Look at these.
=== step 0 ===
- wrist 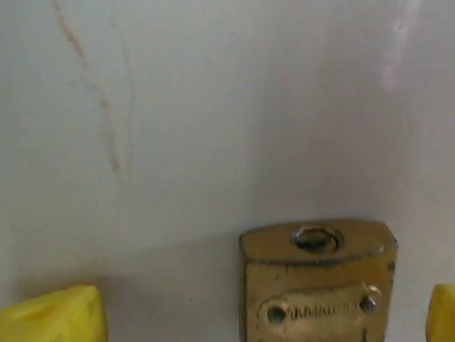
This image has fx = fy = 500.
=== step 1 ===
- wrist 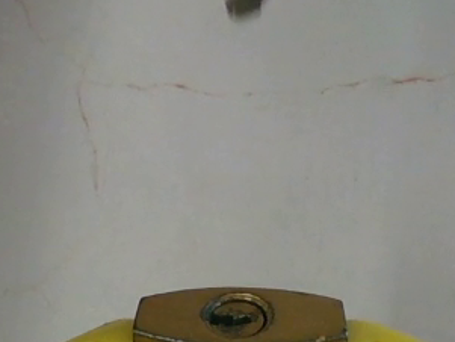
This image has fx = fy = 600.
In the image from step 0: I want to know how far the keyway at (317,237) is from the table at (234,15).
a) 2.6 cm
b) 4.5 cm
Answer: b)
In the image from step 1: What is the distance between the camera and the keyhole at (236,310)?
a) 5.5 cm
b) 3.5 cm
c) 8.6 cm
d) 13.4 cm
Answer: c)
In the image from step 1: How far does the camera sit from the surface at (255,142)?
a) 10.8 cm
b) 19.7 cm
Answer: b)
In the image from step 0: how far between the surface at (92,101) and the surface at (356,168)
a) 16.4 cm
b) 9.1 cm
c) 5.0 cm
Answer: c)
